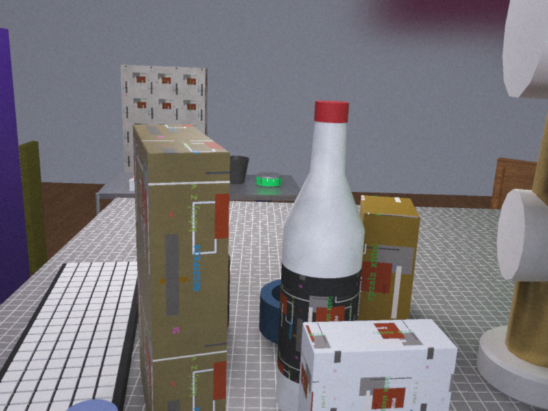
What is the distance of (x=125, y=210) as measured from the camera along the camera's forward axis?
1.185 meters

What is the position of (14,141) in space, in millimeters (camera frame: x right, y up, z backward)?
(-616, 152, -1245)

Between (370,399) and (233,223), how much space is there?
807 mm

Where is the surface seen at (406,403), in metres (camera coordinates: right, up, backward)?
(0.085, -0.127, -0.336)

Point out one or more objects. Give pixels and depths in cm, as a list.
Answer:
- box [388,257]: 65.5 cm
- bottle [318,249]: 45.8 cm
- keyboard [75,341]: 59.9 cm

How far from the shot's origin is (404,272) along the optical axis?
65.7 centimetres

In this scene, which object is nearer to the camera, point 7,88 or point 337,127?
point 337,127

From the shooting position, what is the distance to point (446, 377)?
335 millimetres

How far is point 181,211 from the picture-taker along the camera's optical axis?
374 mm

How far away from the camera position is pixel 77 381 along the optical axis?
52.9cm

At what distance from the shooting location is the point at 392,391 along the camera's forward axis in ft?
1.090

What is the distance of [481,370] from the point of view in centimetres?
58.7

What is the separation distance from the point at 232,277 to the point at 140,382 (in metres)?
0.303

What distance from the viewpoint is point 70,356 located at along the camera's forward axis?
1.864 feet

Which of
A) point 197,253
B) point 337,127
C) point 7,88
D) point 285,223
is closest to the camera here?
point 197,253

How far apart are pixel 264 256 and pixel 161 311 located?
0.551 metres

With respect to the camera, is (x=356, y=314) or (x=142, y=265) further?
(x=356, y=314)

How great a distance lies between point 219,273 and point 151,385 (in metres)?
0.116
